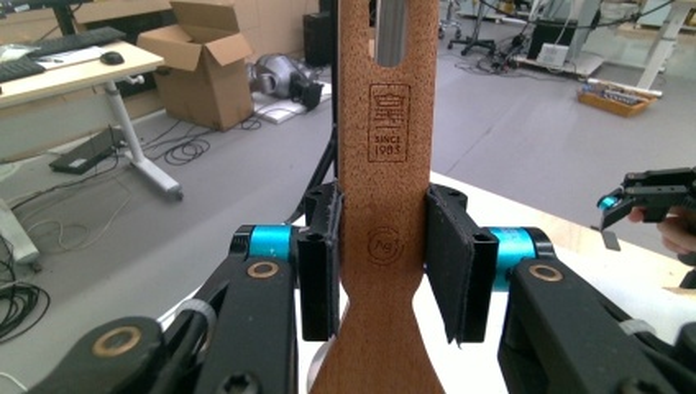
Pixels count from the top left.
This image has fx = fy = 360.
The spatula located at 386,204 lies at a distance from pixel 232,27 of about 244 centimeters.
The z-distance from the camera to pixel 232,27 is 217 centimeters.
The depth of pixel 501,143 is 216 centimeters.
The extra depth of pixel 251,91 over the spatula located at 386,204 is 253 centimeters.
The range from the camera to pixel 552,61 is 313 centimeters.
